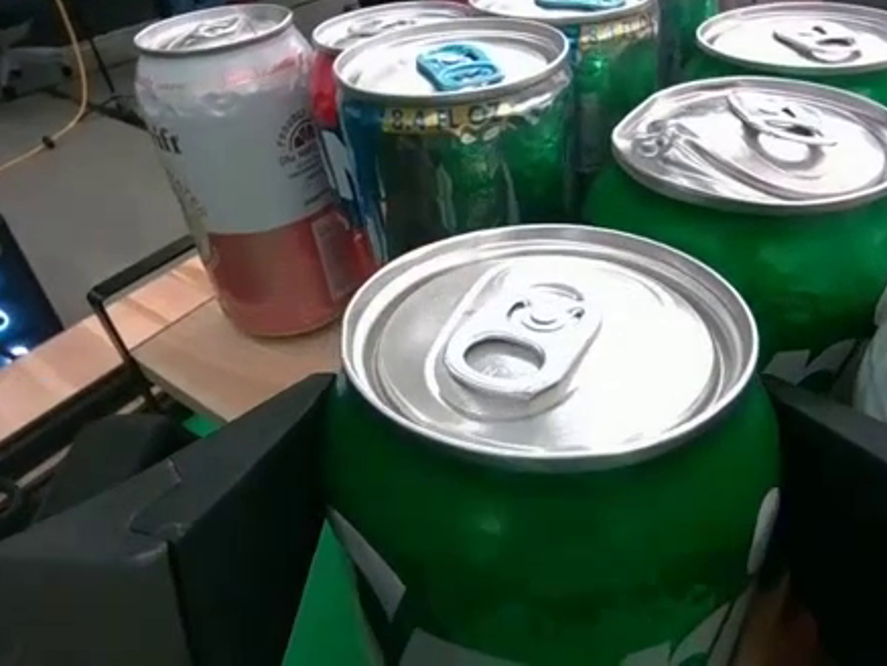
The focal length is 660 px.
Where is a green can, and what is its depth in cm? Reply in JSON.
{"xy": [553, 425], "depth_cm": 7.5}
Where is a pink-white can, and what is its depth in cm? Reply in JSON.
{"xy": [224, 68], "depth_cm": 21.3}
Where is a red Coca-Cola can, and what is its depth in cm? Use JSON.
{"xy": [337, 27], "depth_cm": 21.8}
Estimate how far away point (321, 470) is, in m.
0.09
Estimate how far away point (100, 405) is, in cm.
45.3
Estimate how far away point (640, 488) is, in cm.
7.2
